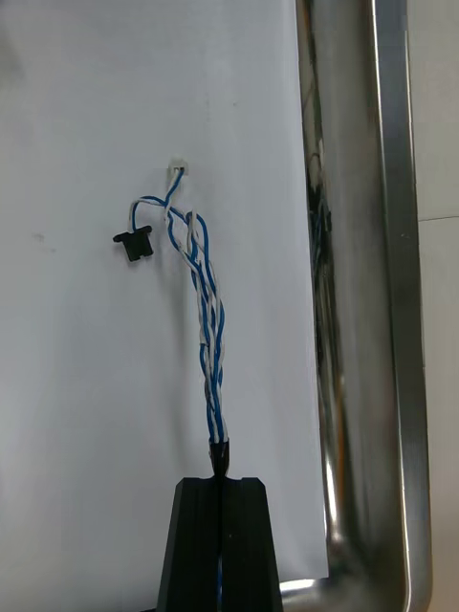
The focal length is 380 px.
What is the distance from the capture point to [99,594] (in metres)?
0.155

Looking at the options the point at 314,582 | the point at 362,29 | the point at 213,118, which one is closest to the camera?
the point at 362,29

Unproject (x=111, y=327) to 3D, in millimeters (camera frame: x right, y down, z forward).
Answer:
(-40, 8, 138)

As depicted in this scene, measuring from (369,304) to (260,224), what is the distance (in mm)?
49

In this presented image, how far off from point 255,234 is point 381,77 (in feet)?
0.203

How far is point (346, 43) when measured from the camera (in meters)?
0.118

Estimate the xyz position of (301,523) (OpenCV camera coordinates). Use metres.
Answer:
(0.035, 0.095, 0.164)

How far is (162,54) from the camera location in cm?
12.7

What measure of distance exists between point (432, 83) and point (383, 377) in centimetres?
11.4

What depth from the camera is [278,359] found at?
0.493 ft

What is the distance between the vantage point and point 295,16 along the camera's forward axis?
0.132 m

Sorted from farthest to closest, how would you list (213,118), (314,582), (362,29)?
(314,582)
(213,118)
(362,29)

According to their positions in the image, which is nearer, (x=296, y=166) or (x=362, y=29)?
(x=362, y=29)

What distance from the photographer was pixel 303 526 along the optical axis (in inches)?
6.46

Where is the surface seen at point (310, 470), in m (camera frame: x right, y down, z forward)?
(0.038, 0.070, 0.160)

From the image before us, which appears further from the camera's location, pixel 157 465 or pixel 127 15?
pixel 157 465

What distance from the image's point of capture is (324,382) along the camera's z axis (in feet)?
0.503

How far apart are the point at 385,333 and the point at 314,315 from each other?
0.031 metres

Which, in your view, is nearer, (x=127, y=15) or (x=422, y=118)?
(x=127, y=15)

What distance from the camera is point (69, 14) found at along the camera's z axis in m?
0.121

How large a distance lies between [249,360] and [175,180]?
0.239ft

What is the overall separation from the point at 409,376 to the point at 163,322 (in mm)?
88

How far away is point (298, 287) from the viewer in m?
0.147
